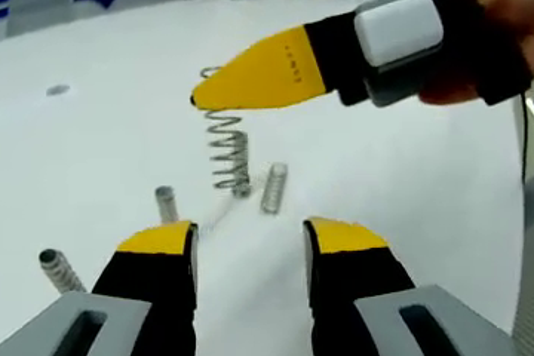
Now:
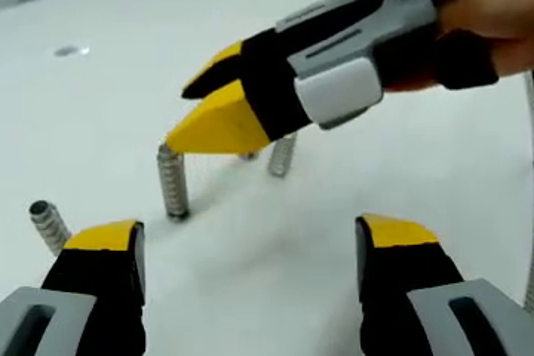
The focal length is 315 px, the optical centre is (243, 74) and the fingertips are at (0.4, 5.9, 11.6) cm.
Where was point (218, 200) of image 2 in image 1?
[217, 239]
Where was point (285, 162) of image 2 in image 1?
[277, 199]
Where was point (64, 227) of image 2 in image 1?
[73, 275]
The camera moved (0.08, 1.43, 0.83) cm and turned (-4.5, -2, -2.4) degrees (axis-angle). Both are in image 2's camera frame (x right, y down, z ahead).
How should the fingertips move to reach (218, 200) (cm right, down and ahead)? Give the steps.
In image 1: (217, 239)
Lens distortion: too large to triangulate
Depth: about 20.5 cm
Right of the camera: about -1.7 cm
Down from the camera: about 8.8 cm
From the fingertips = (right, down, depth) - fingertips = (-1.7, 8.8, 20.5) - (0.4, 5.9, 11.6) = (-2.1, 2.9, 8.9) cm
Would closing now pinch that exact spot? no
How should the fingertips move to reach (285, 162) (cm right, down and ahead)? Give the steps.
In image 1: (277, 199)
Lens distortion: too large to triangulate
Depth: about 23.5 cm
Right of the camera: about 3.2 cm
Down from the camera: about 6.8 cm
From the fingertips = (right, down, depth) - fingertips = (3.2, 6.8, 23.5) - (0.4, 5.9, 11.6) = (2.8, 0.9, 11.9) cm
Would closing now pinch that exact spot? no
